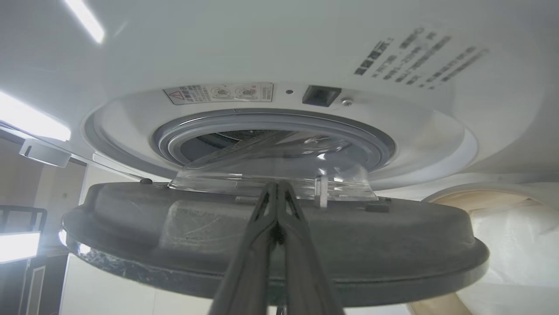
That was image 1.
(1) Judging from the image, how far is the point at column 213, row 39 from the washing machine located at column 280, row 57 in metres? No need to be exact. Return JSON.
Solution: {"estimate_m": 0.03}
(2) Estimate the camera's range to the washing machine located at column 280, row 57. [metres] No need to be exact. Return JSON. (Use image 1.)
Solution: {"estimate_m": 0.10}
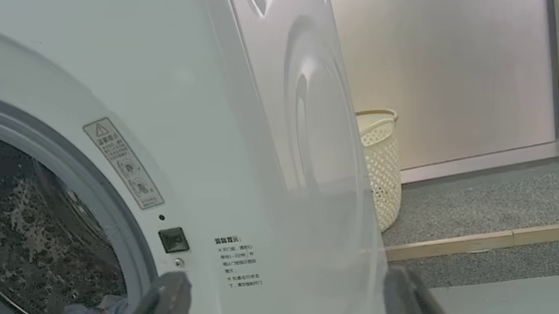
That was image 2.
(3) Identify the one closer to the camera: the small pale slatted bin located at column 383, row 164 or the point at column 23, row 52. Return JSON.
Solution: {"estimate": "point at column 23, row 52"}
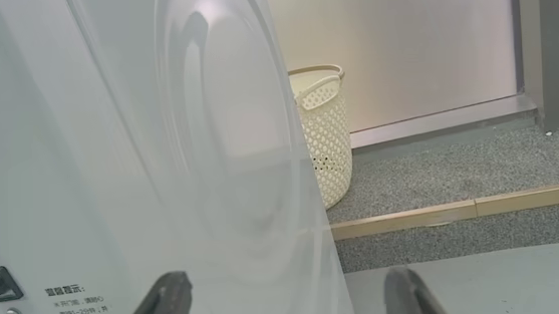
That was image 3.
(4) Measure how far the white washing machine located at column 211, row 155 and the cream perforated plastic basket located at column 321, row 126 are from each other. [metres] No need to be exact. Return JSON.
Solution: {"estimate_m": 0.57}
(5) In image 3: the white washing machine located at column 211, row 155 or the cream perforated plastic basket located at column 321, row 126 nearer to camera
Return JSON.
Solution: {"estimate": "white washing machine"}
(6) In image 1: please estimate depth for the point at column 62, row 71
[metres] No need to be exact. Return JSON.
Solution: {"estimate_m": 0.13}
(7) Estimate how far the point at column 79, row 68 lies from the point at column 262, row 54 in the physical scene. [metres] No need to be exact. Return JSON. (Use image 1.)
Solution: {"estimate_m": 0.12}
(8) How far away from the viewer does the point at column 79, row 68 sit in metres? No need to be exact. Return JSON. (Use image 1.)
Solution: {"estimate_m": 0.13}
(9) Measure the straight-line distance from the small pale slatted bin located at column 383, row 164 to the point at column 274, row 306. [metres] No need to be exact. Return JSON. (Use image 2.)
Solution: {"estimate_m": 0.69}
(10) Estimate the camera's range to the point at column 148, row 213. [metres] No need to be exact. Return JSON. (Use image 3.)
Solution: {"estimate_m": 0.26}
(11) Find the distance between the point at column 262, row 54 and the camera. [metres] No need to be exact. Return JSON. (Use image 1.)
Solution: {"estimate_m": 0.10}
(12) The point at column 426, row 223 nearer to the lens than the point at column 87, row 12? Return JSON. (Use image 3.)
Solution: {"estimate": false}
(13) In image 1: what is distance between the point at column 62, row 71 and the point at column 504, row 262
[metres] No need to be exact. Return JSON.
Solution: {"estimate_m": 0.56}
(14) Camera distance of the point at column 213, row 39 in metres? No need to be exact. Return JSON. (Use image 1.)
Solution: {"estimate_m": 0.10}
